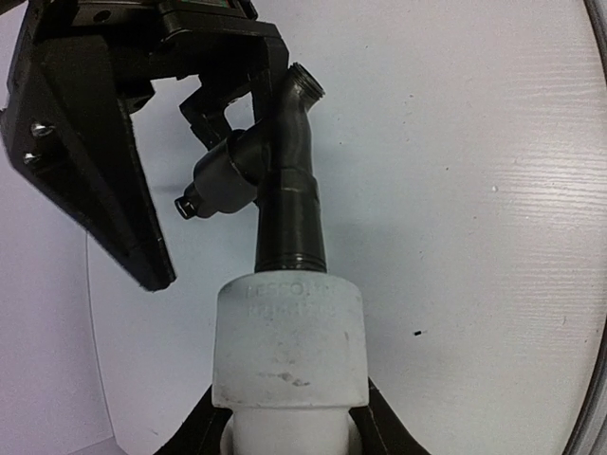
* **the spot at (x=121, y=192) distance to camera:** 8 centimetres
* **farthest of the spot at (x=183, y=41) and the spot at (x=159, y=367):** The spot at (x=159, y=367)
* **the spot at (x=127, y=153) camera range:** 8 centimetres
